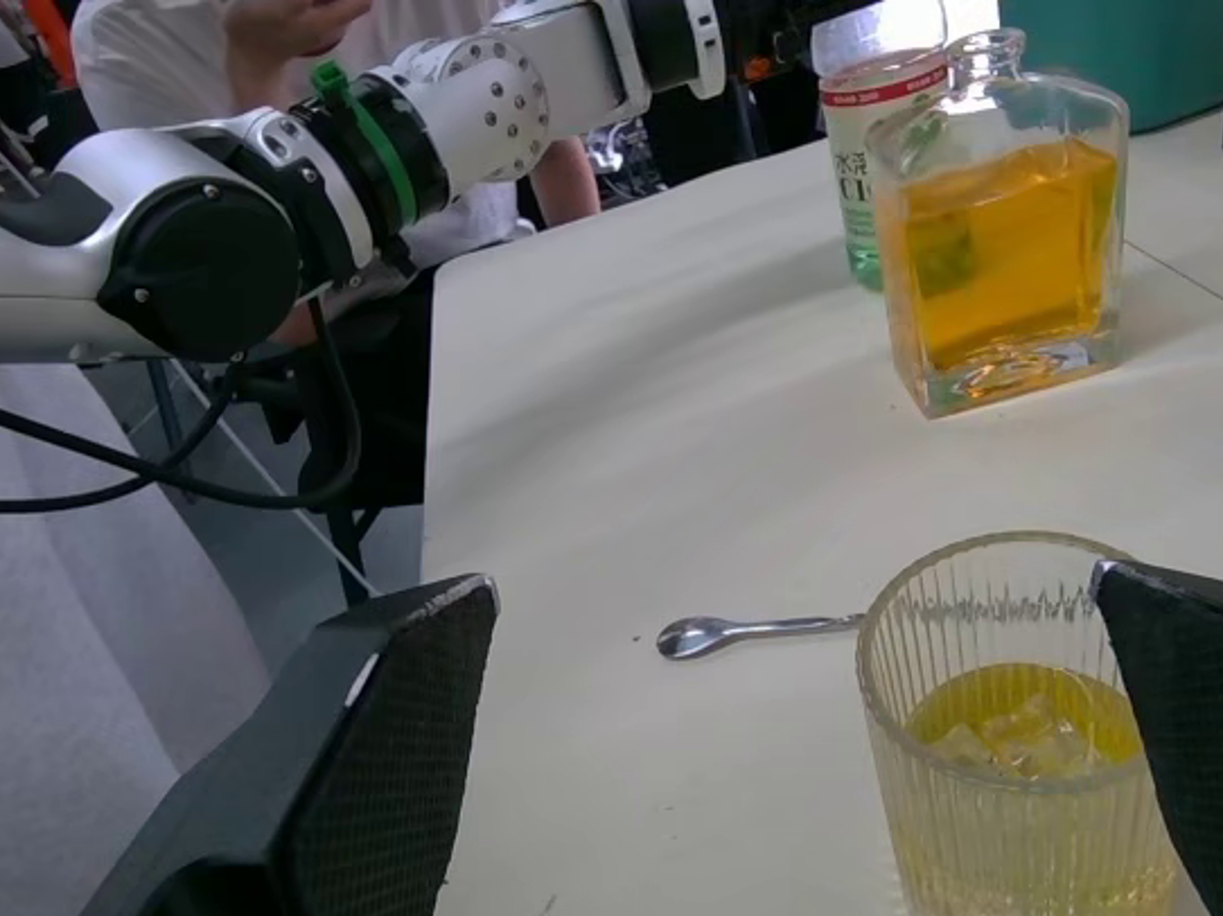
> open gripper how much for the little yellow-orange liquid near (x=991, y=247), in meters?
Close to 0.088 m.
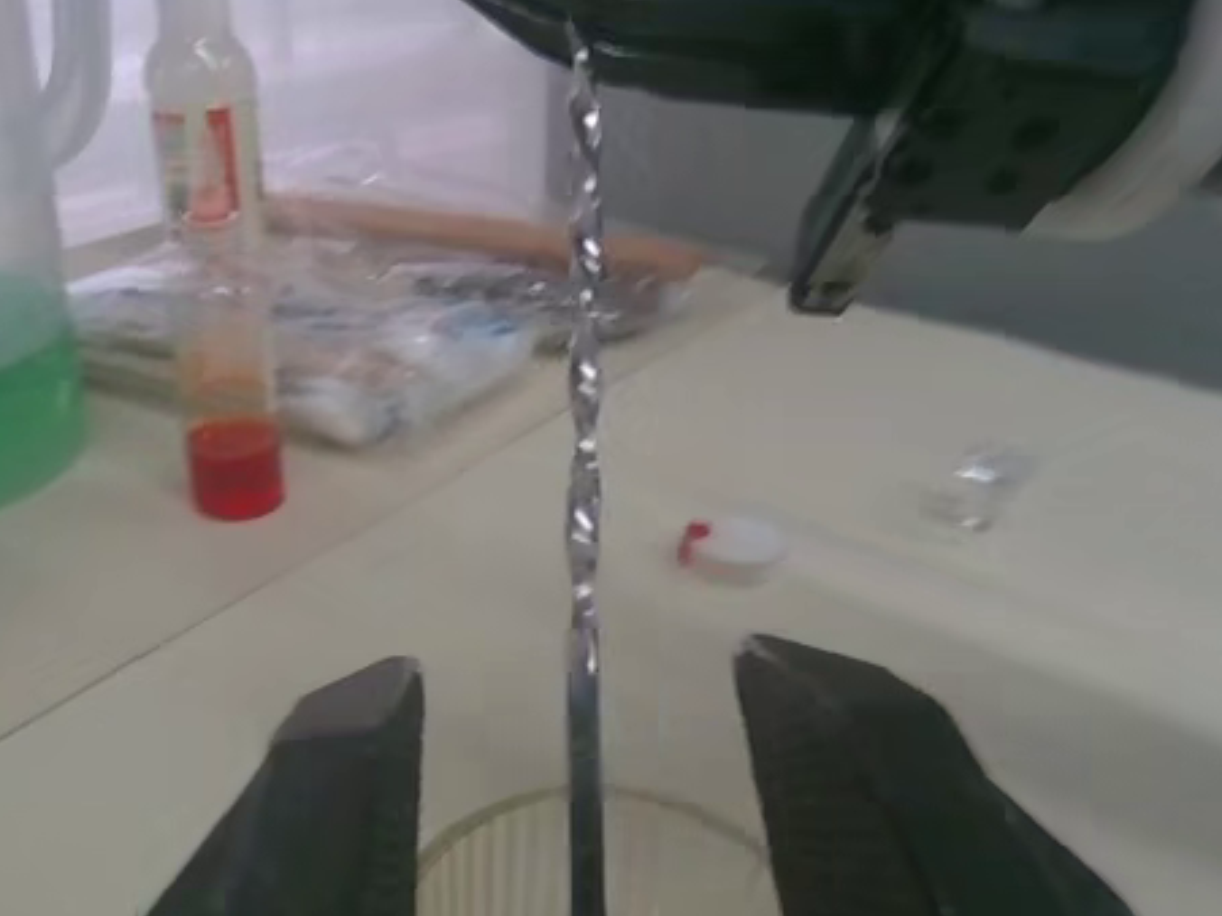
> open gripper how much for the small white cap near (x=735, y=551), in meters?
Close to 0.036 m.
